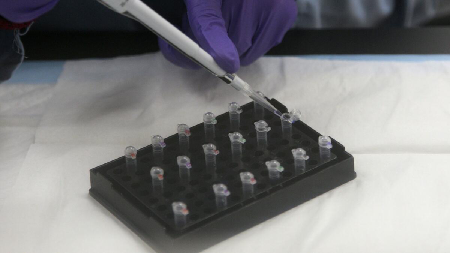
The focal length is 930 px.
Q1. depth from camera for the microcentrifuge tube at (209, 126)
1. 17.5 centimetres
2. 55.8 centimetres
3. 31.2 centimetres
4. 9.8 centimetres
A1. 2. 55.8 centimetres

